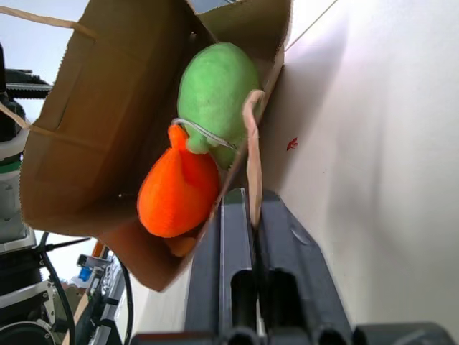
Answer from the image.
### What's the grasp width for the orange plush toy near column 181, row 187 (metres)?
Just about 0.049 m.

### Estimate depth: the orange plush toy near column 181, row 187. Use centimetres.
Roughly 18.7 cm.

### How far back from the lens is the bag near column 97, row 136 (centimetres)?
Depth: 23.1 cm.

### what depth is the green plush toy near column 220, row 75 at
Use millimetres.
Depth: 183 mm.

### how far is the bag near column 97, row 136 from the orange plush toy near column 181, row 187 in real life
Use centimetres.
Straight line: 9.5 cm.

